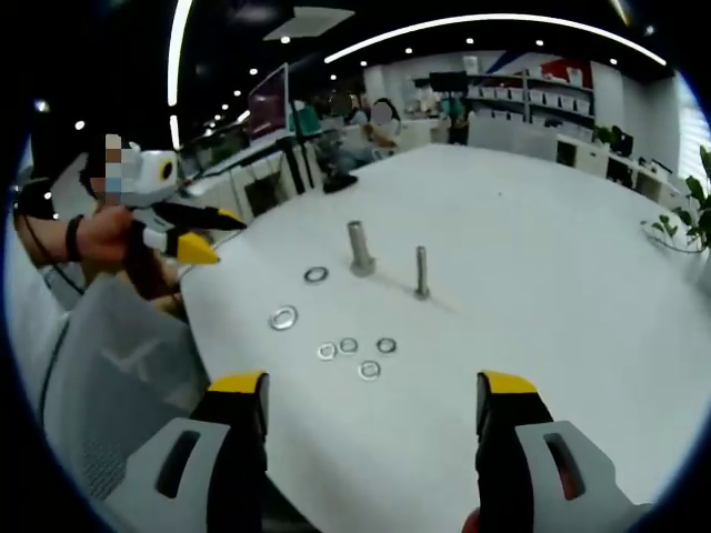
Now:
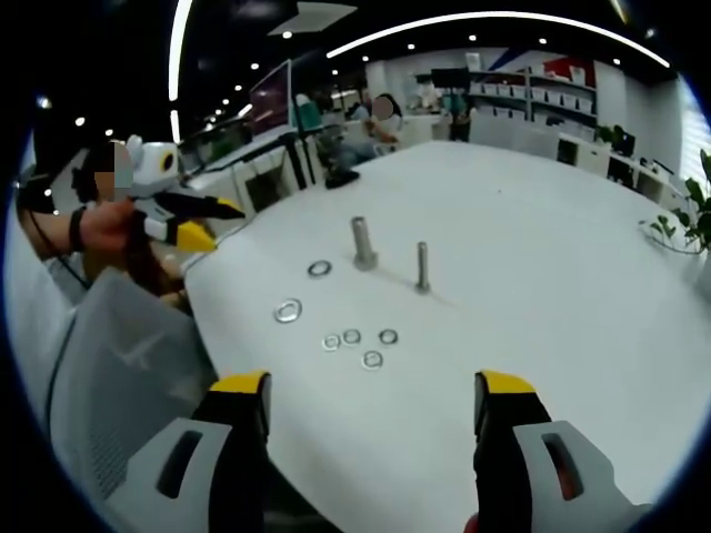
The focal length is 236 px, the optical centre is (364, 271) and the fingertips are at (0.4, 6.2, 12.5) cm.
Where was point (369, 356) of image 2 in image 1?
[366, 366]
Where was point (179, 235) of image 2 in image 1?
[179, 247]
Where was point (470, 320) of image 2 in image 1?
[469, 326]
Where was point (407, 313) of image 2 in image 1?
[405, 320]
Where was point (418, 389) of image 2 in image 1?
[416, 398]
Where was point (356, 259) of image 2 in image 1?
[353, 264]
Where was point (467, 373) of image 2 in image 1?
[467, 376]
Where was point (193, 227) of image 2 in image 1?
[194, 237]
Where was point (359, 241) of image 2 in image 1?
[356, 246]
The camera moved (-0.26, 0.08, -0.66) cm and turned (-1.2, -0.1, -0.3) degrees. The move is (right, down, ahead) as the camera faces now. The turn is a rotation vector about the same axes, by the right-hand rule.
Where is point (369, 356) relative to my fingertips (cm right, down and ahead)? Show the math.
In image 1: (366, 366)
Lens distortion: small
Corrected for the turn = (366, 366) rotated by (1.2, 0.1, 0.3) degrees = (366, 360)
Parallax in y = 360 - 356 = 4 px, too small to triangulate
Depth by eye ≈ 20.8 cm
Right of the camera ≈ 0.5 cm
Down from the camera ≈ 7.8 cm
Offset = (right, down, depth) - fingertips = (0.5, 7.8, 20.8) - (0.4, 6.2, 12.5) = (0.1, 1.6, 8.3) cm
Would the fingertips close on that exact spot? no
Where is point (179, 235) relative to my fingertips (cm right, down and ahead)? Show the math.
In image 1: (179, 247)
Lens distortion: too large to triangulate
Depth by eye ≈ 19.2 cm
Right of the camera ≈ -19.6 cm
Down from the camera ≈ -3.8 cm
Offset = (right, down, depth) - fingertips = (-19.6, -3.8, 19.2) - (0.4, 6.2, 12.5) = (-20.0, -10.0, 6.7) cm
Would the fingertips close on that exact spot? no
